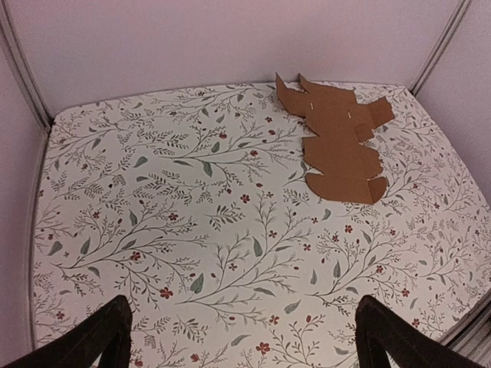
Measured against the claw, the floral cloth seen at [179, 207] lies left.
From the viewpoint of this photo, the floral cloth is 43.2 cm away.
